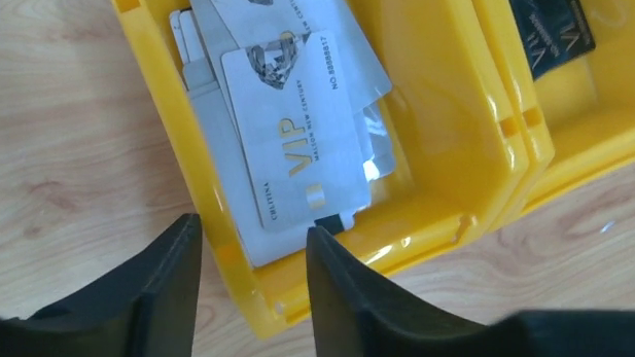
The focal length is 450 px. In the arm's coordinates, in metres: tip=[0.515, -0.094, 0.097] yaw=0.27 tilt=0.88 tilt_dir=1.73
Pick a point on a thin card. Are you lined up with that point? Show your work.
Thin card: pixel (288, 90)
Going straight down, the gripper lands at: (237, 216)
Offset right in the picture ≈ 0.021 m
Offset up in the picture ≈ 0.058 m
Picture right, in the arm's axes = (cos(yaw), sin(yaw)) = (cos(0.27), sin(0.27)) = (0.964, 0.267)
Picture up, in the arm's axes = (-sin(yaw), cos(yaw)) = (-0.267, 0.964)
Move = offset right · picture right + offset up · picture up = 0.021 · (0.964, 0.267) + 0.058 · (-0.267, 0.964) = (0.005, 0.062) m
Target = tip + move = (0.515, -0.094) + (0.005, 0.062) = (0.520, -0.032) m
Distance to move = √(0.005² + 0.062²) = 0.062 m
Lined up (within 0.02 m)? 0.062 ≥ 0.02, so no
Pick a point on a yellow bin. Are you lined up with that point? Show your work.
Yellow bin: pixel (458, 126)
Going straight down, the gripper lands at: (237, 216)
Offset right in the picture ≈ 0.086 m
Offset up in the picture ≈ 0.041 m
Picture right, in the arm's axes = (cos(yaw), sin(yaw)) = (cos(0.27), sin(0.27)) = (0.964, 0.267)
Picture up, in the arm's axes = (-sin(yaw), cos(yaw)) = (-0.267, 0.964)
Move = offset right · picture right + offset up · picture up = 0.086 · (0.964, 0.267) + 0.041 · (-0.267, 0.964) = (0.072, 0.062) m
Target = tip + move = (0.515, -0.094) + (0.072, 0.062) = (0.587, -0.032) m
Distance to move = √(0.072² + 0.062²) = 0.095 m
Lined up (within 0.02 m)? 0.095 ≥ 0.02, so no
